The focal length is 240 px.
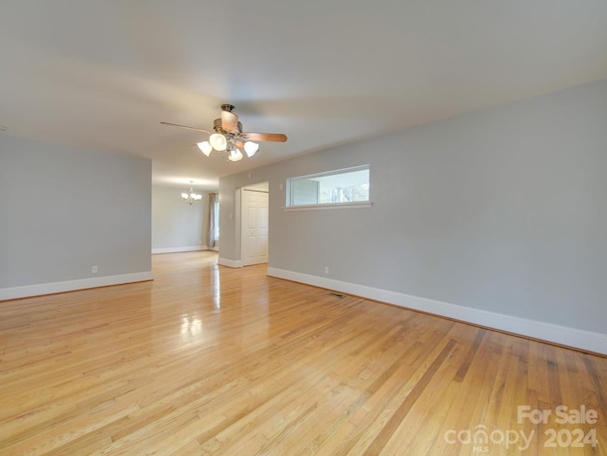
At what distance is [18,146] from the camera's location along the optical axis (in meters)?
3.78

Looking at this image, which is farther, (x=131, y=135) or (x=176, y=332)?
(x=131, y=135)

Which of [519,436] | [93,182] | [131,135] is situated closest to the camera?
[519,436]

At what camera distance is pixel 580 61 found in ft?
6.59

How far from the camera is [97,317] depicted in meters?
3.07

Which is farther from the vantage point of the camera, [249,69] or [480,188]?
[480,188]

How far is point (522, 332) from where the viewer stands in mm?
2627

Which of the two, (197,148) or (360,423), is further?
(197,148)

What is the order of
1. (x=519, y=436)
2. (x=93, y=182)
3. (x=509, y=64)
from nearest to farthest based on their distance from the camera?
(x=519, y=436), (x=509, y=64), (x=93, y=182)

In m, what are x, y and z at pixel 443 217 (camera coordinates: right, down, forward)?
(1.81, -0.14, 3.15)

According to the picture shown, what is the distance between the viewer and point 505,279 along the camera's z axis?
107 inches

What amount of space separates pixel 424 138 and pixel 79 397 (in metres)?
4.26

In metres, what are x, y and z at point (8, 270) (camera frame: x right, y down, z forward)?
(-4.54, 0.66, 3.72)

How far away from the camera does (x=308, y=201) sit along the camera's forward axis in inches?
202

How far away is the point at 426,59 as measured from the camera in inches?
77.7

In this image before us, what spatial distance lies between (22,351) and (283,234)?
150 inches

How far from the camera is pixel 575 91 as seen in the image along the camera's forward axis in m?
2.37

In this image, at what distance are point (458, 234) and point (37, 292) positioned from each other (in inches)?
251

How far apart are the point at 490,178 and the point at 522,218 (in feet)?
1.77

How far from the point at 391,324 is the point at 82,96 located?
4.21 m

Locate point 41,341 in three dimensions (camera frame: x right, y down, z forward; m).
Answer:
(-2.63, 1.14, 2.44)

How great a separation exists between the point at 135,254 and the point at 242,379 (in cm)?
431

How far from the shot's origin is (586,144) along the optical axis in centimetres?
234
